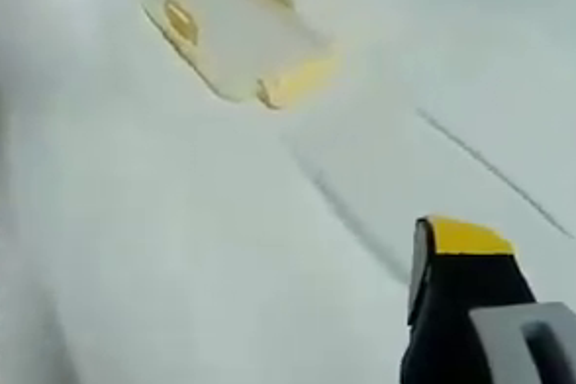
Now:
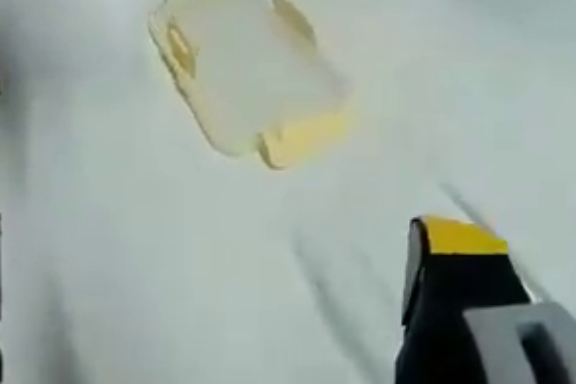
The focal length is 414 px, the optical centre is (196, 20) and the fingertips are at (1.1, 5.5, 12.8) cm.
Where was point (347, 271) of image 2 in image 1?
[350, 179]
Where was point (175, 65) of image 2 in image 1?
[175, 35]
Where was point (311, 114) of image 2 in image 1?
[302, 65]
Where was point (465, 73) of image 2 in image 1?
[431, 28]
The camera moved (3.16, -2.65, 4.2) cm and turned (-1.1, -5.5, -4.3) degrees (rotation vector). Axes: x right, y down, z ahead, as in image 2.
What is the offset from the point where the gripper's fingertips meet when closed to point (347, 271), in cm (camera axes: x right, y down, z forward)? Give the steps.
Match in image 1: (350, 179)
Lens distortion: too large to triangulate
Estimated depth: about 17.1 cm
Right of the camera: about 7.6 cm
Down from the camera: about 12.7 cm
From the fingertips = (right, down, depth) - fingertips = (7.6, 12.7, 17.1) - (1.1, 5.5, 12.8) = (6.5, 7.2, 4.3) cm
Between the fingers? no
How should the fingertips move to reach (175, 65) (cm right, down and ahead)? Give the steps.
Match in image 1: (175, 35)
Lens distortion: small
Without the rotation = (175, 35) rotated by (1.1, 5.5, 4.3) degrees = (214, 27)
Disparity in x = 214 - 175 = 39 px
Pixels from centre = 214 - 196 = 18 px
Depth = (focal length * move right - pixels from centre * move ahead) / disparity = (414 * 3.16 - 18 * 4.2) / 39 = (1308.24 - 75.6) / 39 = 1232.64 / 39 = 31.6 cm
Right of the camera = (x - centre x) * depth / focal length = (175 - 196) * 31.6 / 414 = -1.6 cm
Down from the camera = (y - centre y) * depth / focal length = (65 - 20) * 31.6 / 414 = 3.4 cm
From the fingertips = (right, down, depth) - fingertips = (-1.6, 3.4, 31.6) - (1.1, 5.5, 12.8) = (-2.7, -2.1, 18.8) cm
Between the fingers? no
